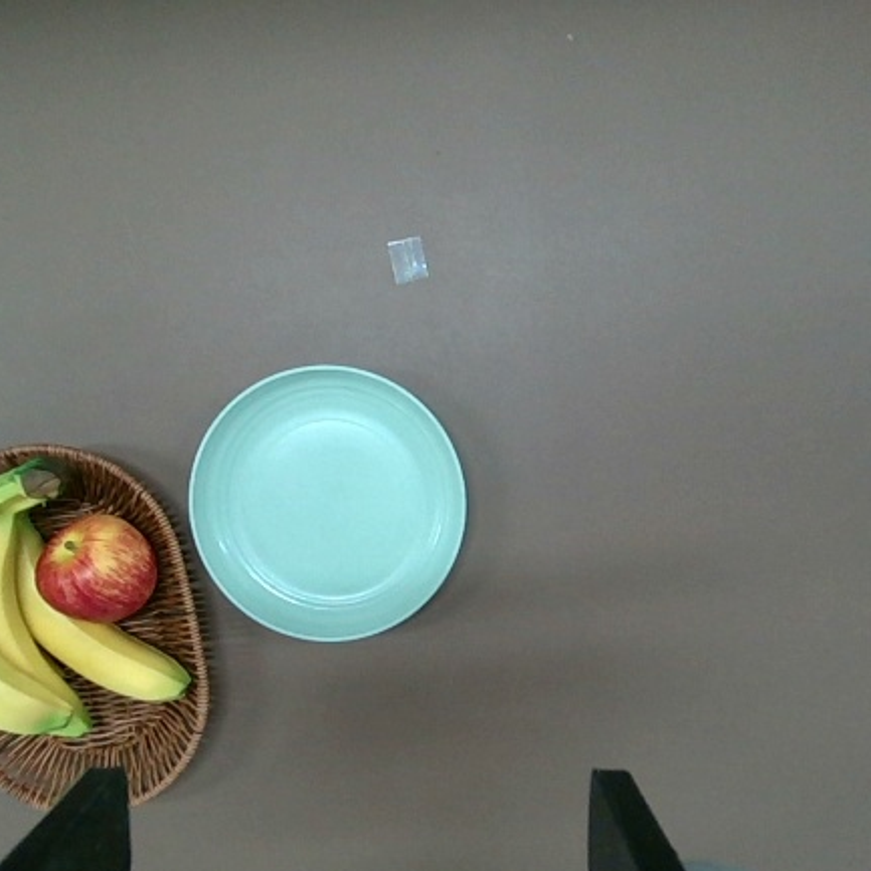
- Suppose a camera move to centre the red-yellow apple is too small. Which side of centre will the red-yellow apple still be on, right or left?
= left
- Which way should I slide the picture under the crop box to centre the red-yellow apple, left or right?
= right
